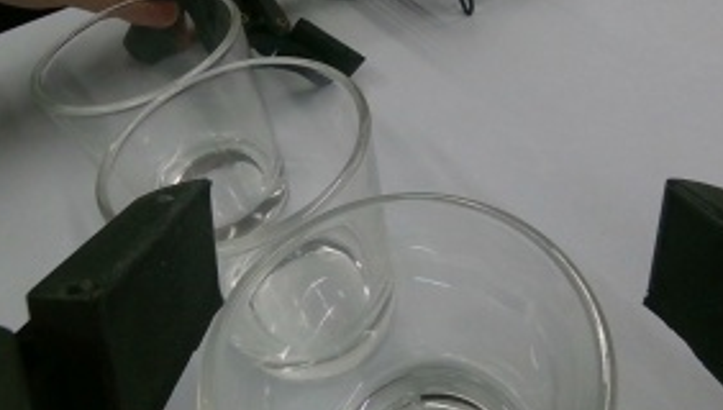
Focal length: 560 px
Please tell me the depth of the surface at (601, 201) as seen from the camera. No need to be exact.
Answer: 22 centimeters.
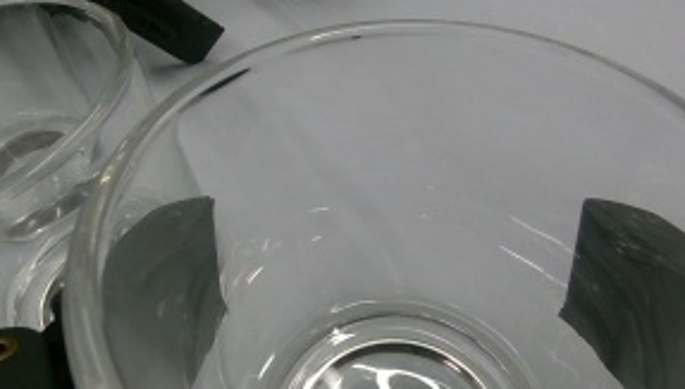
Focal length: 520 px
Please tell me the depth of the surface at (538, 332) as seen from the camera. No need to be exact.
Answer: 12 centimeters.
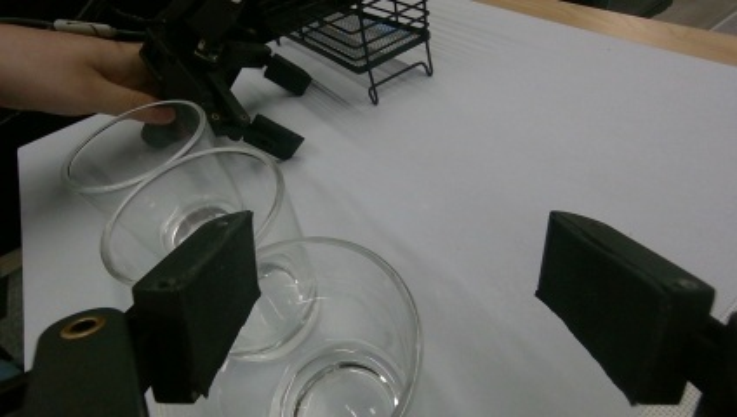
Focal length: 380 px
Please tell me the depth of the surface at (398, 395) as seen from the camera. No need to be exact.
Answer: 17 centimeters.
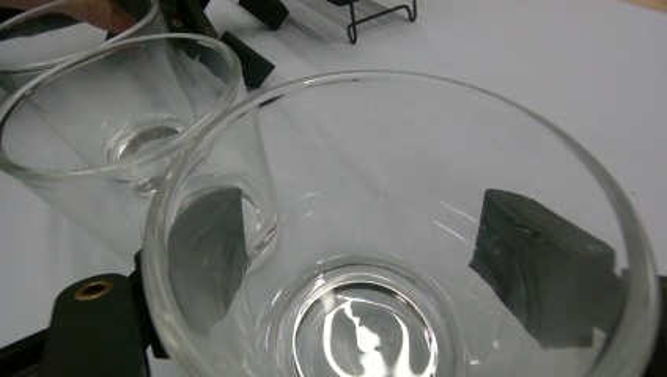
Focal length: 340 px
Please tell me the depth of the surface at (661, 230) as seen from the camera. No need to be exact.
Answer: 15 centimeters.
